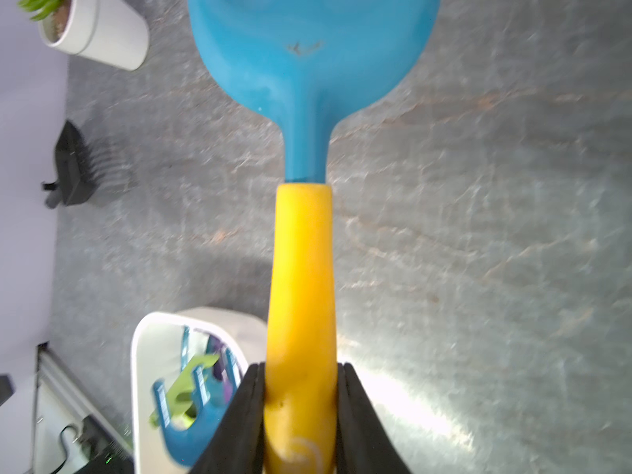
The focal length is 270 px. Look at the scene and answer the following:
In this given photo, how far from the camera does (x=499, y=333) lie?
0.20 meters

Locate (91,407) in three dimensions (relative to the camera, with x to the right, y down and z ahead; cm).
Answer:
(-39.7, 27.9, 44.4)

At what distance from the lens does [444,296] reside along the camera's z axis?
0.21 meters

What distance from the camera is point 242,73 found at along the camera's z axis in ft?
0.27

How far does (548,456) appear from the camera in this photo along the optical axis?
19.2cm

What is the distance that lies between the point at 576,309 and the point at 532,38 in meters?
0.17

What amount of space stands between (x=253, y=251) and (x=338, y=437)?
0.23 meters

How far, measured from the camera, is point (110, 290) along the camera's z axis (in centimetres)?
40.6

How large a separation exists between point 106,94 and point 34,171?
211 mm

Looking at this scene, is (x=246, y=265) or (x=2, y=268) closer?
(x=246, y=265)

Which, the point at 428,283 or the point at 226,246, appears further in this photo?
the point at 226,246

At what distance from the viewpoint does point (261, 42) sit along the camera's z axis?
0.08 m

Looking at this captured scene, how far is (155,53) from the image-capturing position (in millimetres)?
334

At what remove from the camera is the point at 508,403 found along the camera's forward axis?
0.20 meters

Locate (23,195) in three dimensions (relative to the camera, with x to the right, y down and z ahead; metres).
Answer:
(-0.524, -0.069, 0.434)

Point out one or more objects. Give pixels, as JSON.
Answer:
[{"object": "rake", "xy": [300, 263]}]

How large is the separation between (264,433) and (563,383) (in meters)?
0.22

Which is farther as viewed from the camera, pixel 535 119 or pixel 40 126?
pixel 40 126
